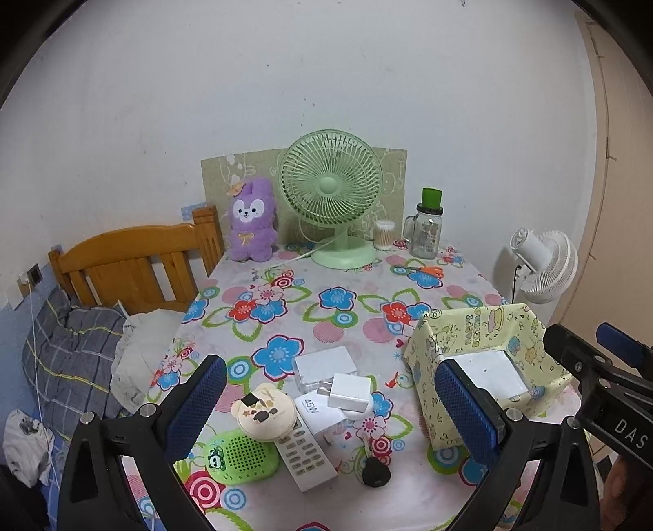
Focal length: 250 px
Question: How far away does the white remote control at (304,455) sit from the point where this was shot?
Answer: 230 mm

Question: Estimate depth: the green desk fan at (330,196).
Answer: 482 mm

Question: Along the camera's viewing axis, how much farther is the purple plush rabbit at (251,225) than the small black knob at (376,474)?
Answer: 399 mm

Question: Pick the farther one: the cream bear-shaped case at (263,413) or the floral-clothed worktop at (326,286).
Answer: the floral-clothed worktop

